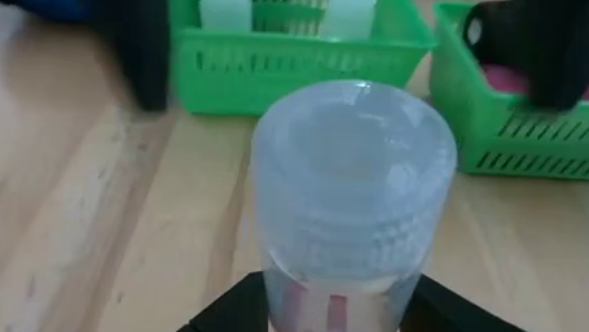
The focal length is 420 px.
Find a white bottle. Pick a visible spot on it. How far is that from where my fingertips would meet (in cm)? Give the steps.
Where the fingertips would meet: at (331, 287), depth ≈ 10.9 cm
White bottle: at (229, 14), depth ≈ 26.2 cm
Ahead = object depth - fingertip depth = 26.2 - 10.9 = 15.3 cm
Right of the fingertips ≈ -4.9 cm
Down from the fingertips ≈ -14.5 cm
Straight-line distance = sqrt(ahead^2 + right^2 + down^2) = sqrt(15.3^2 + (-4.9)^2 + (-14.5)^2) = 21.6 cm
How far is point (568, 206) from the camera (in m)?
0.226
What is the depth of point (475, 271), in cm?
19.1
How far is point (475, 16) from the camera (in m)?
0.242
